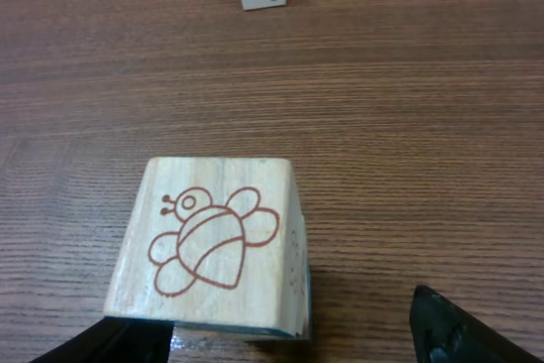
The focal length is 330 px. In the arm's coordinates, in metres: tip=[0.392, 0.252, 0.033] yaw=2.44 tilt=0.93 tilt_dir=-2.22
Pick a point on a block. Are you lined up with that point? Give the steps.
Block: at (211, 271)
Going straight down, the gripper lands at: (293, 300)
Error right in the image: about -0.012 m
Error up in the image: about -0.002 m
Image right, in the arm's axes = (cos(yaw), sin(yaw)) = (cos(2.44), sin(2.44)) = (-0.764, 0.645)
Image up, in the arm's axes = (-sin(yaw), cos(yaw)) = (-0.645, -0.764)
Move = error right * image right + error up * image up = -0.012 * (-0.764, 0.645) + (-0.002) * (-0.645, -0.764) = (0.010, -0.006) m
Target = tip + move = (0.392, 0.252) + (0.010, -0.006) = (0.402, 0.246) m
Length of the move = sqrt(0.010^2 + (-0.006)^2) = 0.012 m
Lined up (within 0.02 m)? 0.012 < 0.02, so yes
